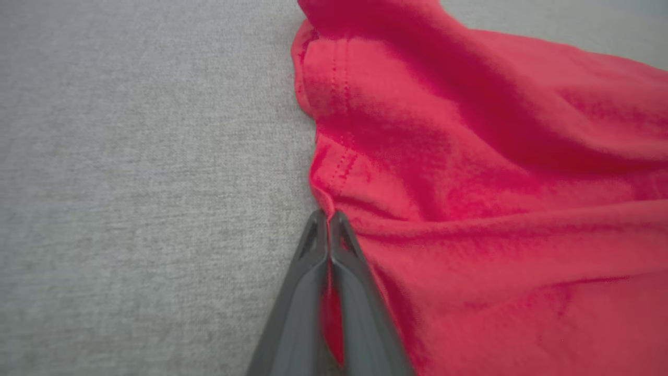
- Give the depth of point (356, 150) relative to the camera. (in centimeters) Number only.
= 11.4
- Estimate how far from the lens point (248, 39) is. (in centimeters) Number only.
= 15.0
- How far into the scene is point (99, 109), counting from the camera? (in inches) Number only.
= 4.4
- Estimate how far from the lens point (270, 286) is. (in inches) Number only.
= 3.4
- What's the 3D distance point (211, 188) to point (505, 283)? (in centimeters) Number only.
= 11.7
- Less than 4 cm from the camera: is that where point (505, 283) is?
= No.
